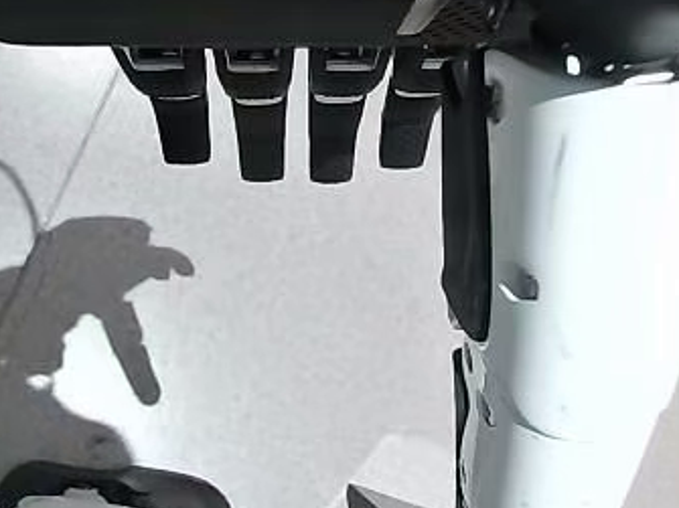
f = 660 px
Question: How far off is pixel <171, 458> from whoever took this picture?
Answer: Depth: 55.8 centimetres.

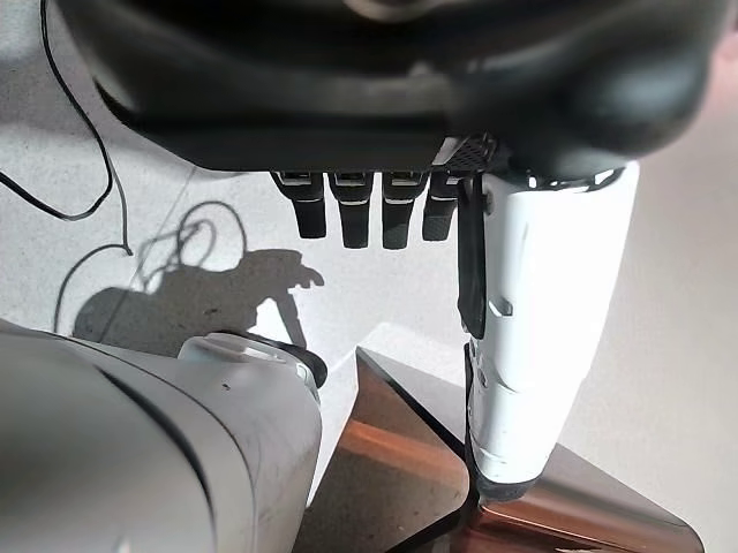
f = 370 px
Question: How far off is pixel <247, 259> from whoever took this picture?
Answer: Depth: 57.0 centimetres.

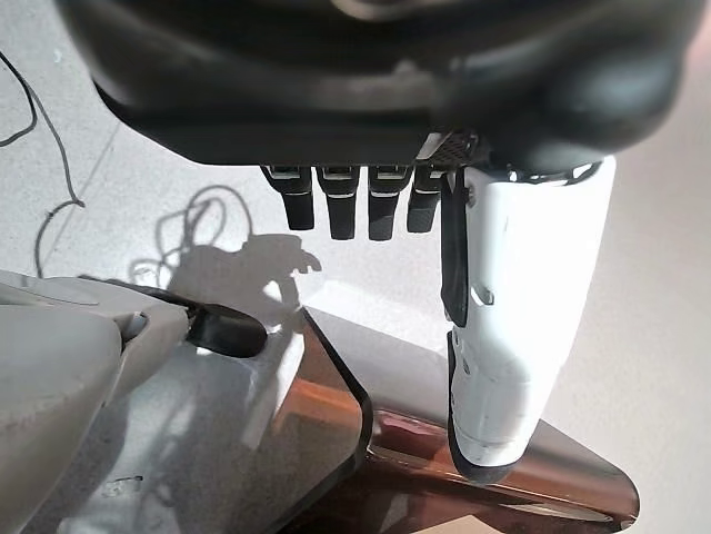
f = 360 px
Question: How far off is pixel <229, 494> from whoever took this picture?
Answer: Depth: 50.1 centimetres.

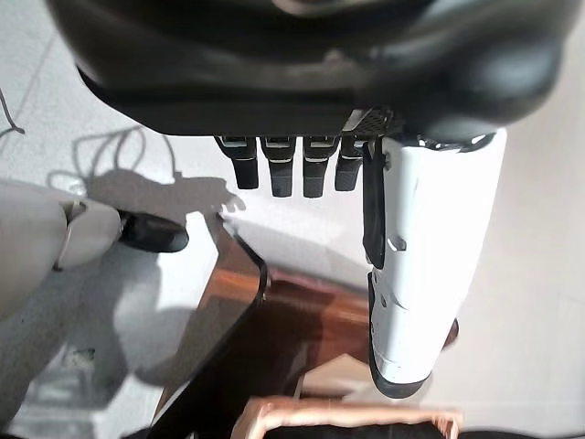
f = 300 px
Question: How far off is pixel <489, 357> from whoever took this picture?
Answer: Depth: 91.3 centimetres.

